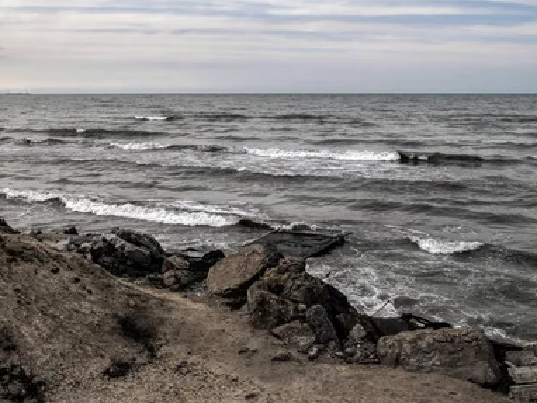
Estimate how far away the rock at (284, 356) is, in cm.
737.1
